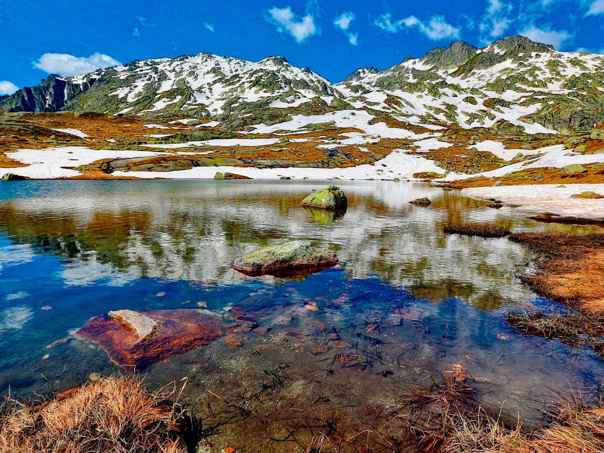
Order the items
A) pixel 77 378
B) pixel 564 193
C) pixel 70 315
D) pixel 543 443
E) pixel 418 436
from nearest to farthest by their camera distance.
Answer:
pixel 543 443 < pixel 418 436 < pixel 77 378 < pixel 70 315 < pixel 564 193

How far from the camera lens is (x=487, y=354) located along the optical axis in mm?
6402

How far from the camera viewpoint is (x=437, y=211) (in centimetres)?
3095

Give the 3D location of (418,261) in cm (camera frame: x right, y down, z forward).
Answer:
(589, 177, 1365)

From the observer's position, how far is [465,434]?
13.2 ft

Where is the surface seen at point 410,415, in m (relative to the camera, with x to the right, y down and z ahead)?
(1.91, 3.31, 4.72)

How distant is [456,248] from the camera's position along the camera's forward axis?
16.0m

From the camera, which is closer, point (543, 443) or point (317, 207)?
point (543, 443)

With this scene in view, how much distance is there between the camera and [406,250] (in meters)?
15.6

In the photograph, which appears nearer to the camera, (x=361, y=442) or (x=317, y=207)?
(x=361, y=442)

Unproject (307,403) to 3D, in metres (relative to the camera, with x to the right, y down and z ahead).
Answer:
(0.11, 3.27, 4.97)

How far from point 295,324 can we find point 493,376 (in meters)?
4.72

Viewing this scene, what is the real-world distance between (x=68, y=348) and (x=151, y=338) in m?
1.85

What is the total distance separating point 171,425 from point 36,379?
3.77 meters

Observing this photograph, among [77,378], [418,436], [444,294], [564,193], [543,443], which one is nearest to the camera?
[543,443]

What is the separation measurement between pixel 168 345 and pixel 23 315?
5356mm

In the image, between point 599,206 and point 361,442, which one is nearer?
point 361,442

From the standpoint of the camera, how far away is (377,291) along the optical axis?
9977 mm

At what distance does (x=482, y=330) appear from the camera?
7422 mm

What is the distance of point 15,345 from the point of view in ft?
21.7

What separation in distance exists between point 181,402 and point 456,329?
6996 millimetres

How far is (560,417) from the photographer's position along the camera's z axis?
4.31 meters

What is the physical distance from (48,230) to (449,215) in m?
34.7
